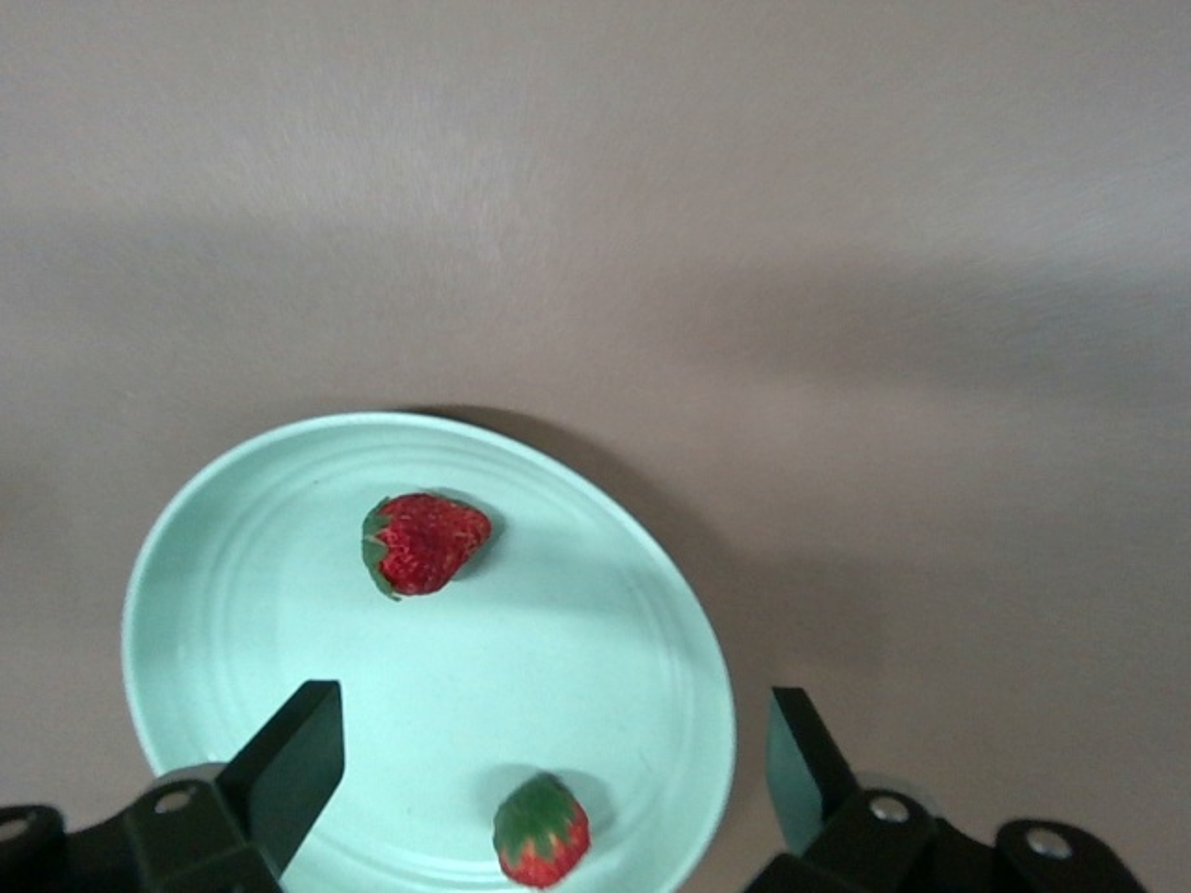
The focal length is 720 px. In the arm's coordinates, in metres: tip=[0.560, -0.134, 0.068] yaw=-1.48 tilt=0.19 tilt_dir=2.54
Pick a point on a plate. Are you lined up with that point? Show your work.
Plate: pixel (568, 659)
Going straight down, the gripper lands at: (595, 600)
Error right in the image ≈ -0.010 m
Error up in the image ≈ -0.021 m
Image right, in the arm's axes = (cos(yaw), sin(yaw)) = (cos(-1.48), sin(-1.48)) = (0.091, -0.996)
Image up, in the arm's axes = (-sin(yaw), cos(yaw)) = (0.996, 0.091)
Move = error right * image right + error up * image up = -0.010 * (0.091, -0.996) + (-0.021) * (0.996, 0.091) = (-0.022, 0.008) m
Goal = tip + move = (0.560, -0.134) + (-0.022, 0.008) = (0.538, -0.126) m
Length of the move = sqrt((-0.022)^2 + 0.008^2) = 0.023 m
Lined up (within 0.02 m)? 0.023 >= 0.02, so no
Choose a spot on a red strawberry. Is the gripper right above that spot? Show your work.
Red strawberry: pixel (419, 534)
Going straight down, the gripper lands at: (595, 600)
Error right in the image ≈ -0.048 m
Error up in the image ≈ 0.029 m
Image right, in the arm's axes = (cos(yaw), sin(yaw)) = (cos(-1.48), sin(-1.48)) = (0.091, -0.996)
Image up, in the arm's axes = (-sin(yaw), cos(yaw)) = (0.996, 0.091)
Move = error right * image right + error up * image up = -0.048 * (0.091, -0.996) + 0.029 * (0.996, 0.091) = (0.025, 0.050) m
Goal = tip + move = (0.560, -0.134) + (0.025, 0.050) = (0.585, -0.084) m
Length of the move = sqrt(0.025^2 + 0.050^2) = 0.056 m
Lined up (within 0.02 m)? 0.056 >= 0.02, so no
